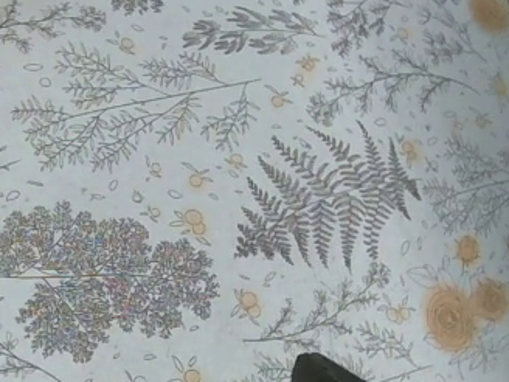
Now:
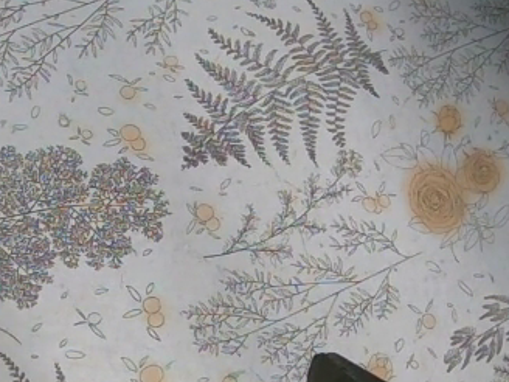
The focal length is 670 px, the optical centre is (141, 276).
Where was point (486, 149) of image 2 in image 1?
[497, 281]
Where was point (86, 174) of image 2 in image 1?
[150, 248]
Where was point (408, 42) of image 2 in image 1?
[441, 175]
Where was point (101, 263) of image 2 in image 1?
[153, 331]
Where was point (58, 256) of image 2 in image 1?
[115, 320]
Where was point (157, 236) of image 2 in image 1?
[205, 315]
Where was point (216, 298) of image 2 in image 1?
[249, 380]
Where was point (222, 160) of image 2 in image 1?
[270, 255]
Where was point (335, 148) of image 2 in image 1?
[368, 259]
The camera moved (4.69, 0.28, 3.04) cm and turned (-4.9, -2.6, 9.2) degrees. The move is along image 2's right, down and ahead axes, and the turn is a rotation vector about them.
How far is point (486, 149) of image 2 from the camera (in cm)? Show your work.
Same point in image 1: (497, 281)
Lens distortion: small
Without the rotation = (497, 281) rotated by (4.9, 2.6, -9.2) degrees = (531, 162)
Parallax in x = 531 − 486 = 45 px
Pixels from centre = 531 − 141 = 390 px
Depth = (focal length × move right − pixels from centre × move ahead) ÷ parallax = (670 × 4.69 − 390 × 3.04) ÷ 45 = (3142.3 − 1185.6) ÷ 45 = 1956.7 ÷ 45 = 43.5 cm
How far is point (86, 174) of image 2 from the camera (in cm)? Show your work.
Same point in image 1: (150, 248)
Lens distortion: small
Without the rotation = (150, 248) rotated by (4.9, 2.6, -9.2) degrees = (171, 187)
Parallax in x = 171 − 86 = 85 px
Pixels from centre = 171 − 141 = 30 px
Depth = (focal length × move right − pixels from centre × move ahead) ÷ parallax = (670 × 4.69 − 30 × 3.04) ÷ 85 = (3142.3 − 91.2) ÷ 85 = 3051.1 ÷ 85 = 35.9 cm
